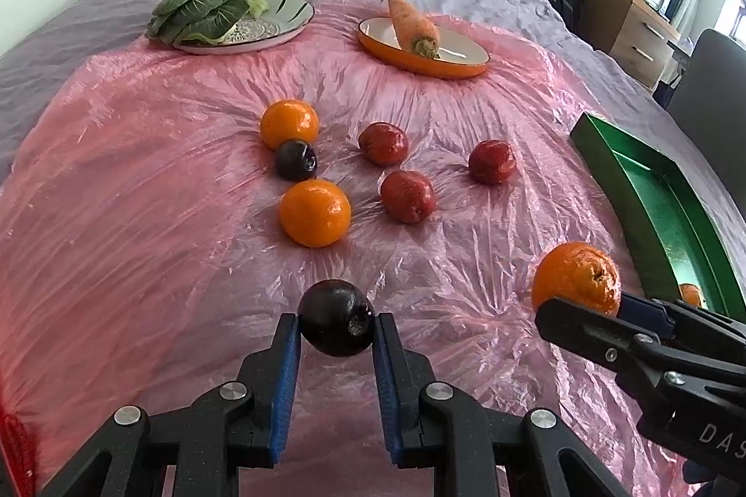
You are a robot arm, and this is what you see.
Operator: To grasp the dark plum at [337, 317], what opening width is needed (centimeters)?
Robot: about 2.6 cm
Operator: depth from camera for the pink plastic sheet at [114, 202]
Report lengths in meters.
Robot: about 0.176 m
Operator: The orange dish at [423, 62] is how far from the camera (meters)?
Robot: about 0.335 m
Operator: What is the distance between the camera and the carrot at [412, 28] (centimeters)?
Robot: about 34.1 cm
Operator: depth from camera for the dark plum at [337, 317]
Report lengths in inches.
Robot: about 4.4 in
